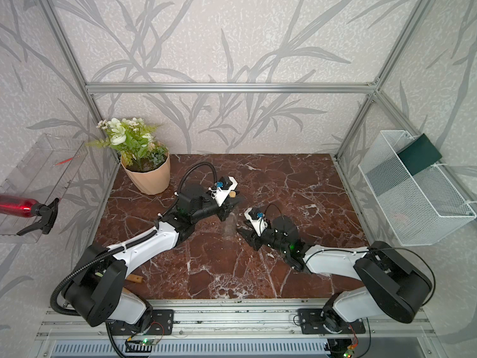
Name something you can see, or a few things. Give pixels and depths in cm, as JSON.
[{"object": "red spray bottle", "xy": [14, 205], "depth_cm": 55.1}, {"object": "dark green card", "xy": [418, 155], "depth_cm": 73.4}, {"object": "aluminium base rail", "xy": [182, 319], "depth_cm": 76.6}, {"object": "white wire mesh basket", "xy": [428, 209], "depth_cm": 61.0}, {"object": "potted plant in beige pot", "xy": [146, 162], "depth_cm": 103.7}]
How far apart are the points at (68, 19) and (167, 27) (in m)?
0.329
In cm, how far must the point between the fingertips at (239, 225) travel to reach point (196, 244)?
19.9
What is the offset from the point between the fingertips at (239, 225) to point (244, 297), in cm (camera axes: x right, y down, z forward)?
1.0, 23.5, -5.8
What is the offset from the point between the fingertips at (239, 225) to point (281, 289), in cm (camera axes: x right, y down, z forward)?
14.3, 21.5, -4.2
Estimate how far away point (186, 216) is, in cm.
65.2
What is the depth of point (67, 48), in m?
0.827
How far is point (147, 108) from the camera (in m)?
1.055
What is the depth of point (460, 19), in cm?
65.5
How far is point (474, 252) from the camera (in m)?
0.620
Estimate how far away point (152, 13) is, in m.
0.782
